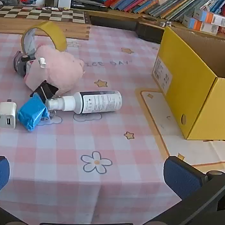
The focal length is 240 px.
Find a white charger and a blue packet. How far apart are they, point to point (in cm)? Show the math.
White charger: at (6, 115), depth ≈ 31.7 cm
Blue packet: at (31, 113), depth ≈ 32.6 cm
Difference across the image ≈ 3.3 cm
Depth difference = 32.6 - 31.7 = 0.9 cm
Total distance = sqrt(difference across the image^2 + depth difference^2) = sqrt(3.3^2 + 0.9^2) = 3.4 cm
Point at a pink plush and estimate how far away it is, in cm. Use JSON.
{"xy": [56, 71], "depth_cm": 36.6}
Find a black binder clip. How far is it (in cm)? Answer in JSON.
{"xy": [45, 91], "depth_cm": 35.8}
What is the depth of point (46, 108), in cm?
34.1
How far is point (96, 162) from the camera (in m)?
0.30
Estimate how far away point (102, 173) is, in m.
0.29
